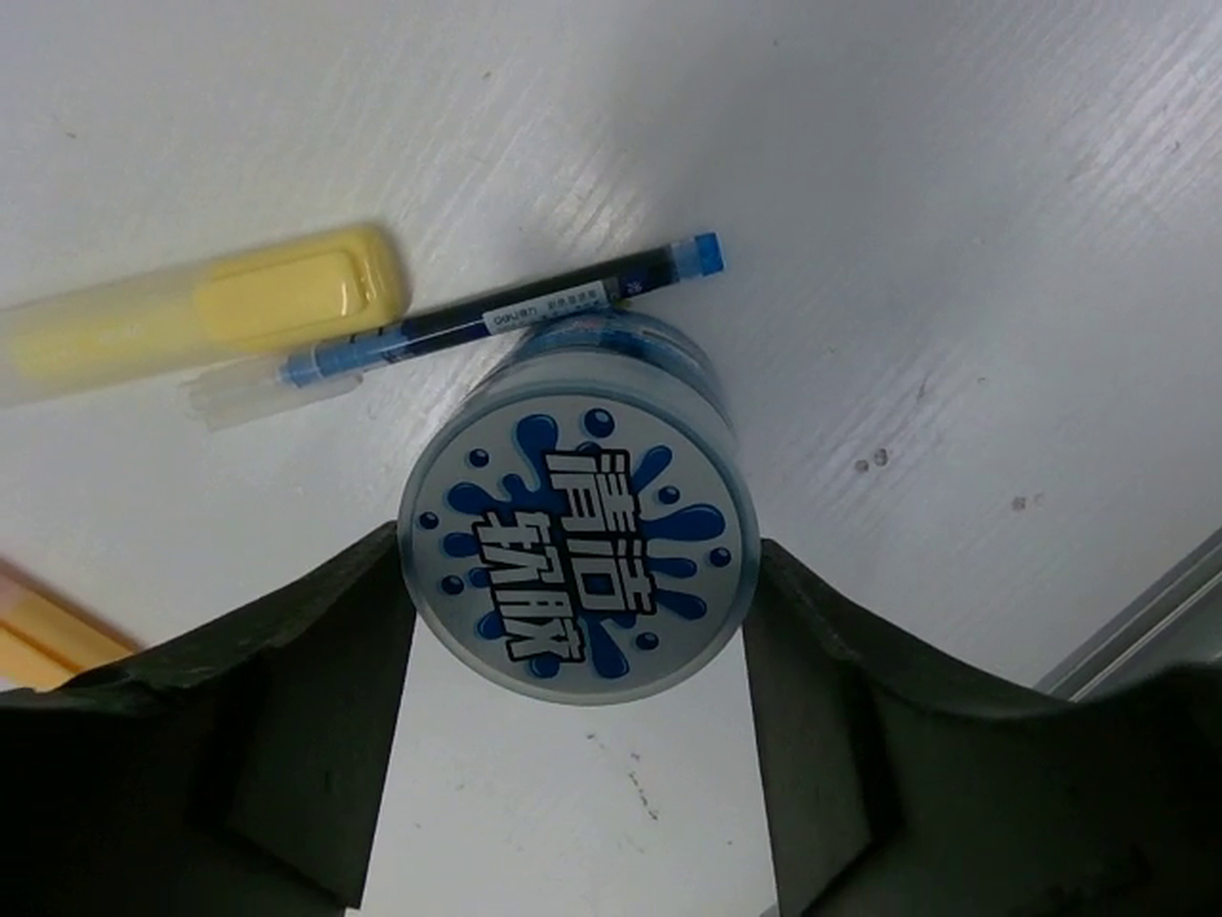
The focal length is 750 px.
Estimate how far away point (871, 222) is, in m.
0.172
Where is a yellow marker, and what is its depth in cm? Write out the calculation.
Location: (281, 297)
Endpoints: (183, 265), (205, 364)
Apparent size = sqrt((205 - 183)^2 + (364 - 265)^2) = 101 px
Physical size: about 2.5 cm
Distance from the camera = focal length * physical size / apparent size = 750 * 2.5 / 101 = 18.6 cm
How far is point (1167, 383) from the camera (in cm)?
18.1
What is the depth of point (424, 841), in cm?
24.9
